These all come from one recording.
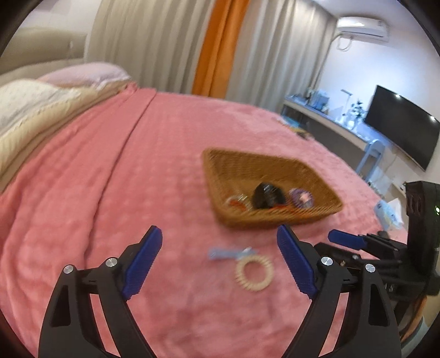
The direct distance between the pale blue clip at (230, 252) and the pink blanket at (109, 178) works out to 26.2 cm.
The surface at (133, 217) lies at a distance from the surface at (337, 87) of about 263.8 cm.
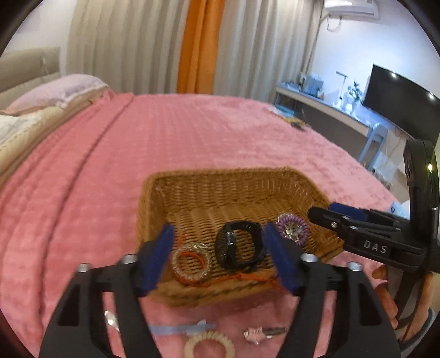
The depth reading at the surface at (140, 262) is 7.4 cm.
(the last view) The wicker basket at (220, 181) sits 27.7 cm from the camera.
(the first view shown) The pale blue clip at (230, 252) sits 22.8 cm from the camera.
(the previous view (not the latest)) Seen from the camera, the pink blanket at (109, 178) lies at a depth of 28.4 cm.
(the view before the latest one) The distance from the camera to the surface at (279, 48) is 160.4 cm.
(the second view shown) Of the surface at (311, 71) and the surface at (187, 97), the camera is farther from the surface at (311, 71).
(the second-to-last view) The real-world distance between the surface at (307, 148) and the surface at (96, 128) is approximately 92.7 cm.
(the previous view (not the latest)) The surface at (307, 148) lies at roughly 78.5 cm from the camera.
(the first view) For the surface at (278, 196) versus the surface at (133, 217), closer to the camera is the surface at (133, 217).
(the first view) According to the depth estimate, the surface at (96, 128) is 41.2 cm from the camera.
